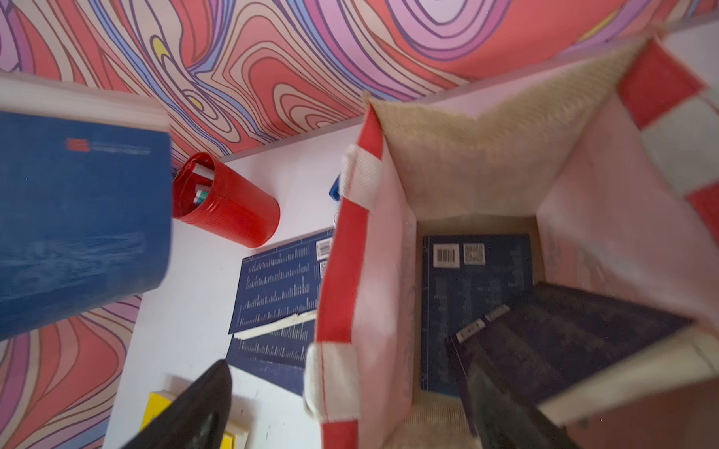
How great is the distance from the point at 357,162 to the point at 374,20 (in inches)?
12.56

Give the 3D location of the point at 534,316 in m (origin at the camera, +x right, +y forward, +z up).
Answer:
(0.158, 0.246, -0.077)

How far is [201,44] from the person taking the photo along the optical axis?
430 millimetres

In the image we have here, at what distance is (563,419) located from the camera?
149 mm

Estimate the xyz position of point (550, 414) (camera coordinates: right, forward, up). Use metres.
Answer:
(0.105, 0.150, -0.097)

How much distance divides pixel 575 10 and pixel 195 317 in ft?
2.58

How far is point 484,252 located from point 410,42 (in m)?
0.33

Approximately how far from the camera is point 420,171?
265mm

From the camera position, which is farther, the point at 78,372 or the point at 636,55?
the point at 78,372

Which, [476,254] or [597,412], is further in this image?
[476,254]

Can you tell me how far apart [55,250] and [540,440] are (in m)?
0.21

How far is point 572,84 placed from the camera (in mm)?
164

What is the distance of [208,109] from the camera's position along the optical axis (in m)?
0.55

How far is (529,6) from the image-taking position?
37.9 cm

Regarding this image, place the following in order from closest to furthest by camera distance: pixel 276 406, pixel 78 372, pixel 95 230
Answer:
pixel 95 230
pixel 276 406
pixel 78 372

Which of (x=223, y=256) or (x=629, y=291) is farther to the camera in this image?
(x=223, y=256)

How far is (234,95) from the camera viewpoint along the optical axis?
0.52 m

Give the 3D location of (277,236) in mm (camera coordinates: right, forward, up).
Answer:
(-160, 509, -21)

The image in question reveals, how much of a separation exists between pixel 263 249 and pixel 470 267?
369mm

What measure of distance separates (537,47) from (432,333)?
444 mm

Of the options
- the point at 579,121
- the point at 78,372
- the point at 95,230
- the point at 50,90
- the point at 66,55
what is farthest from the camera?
the point at 78,372

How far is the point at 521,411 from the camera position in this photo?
6.9cm

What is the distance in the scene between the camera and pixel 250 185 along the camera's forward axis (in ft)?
1.52
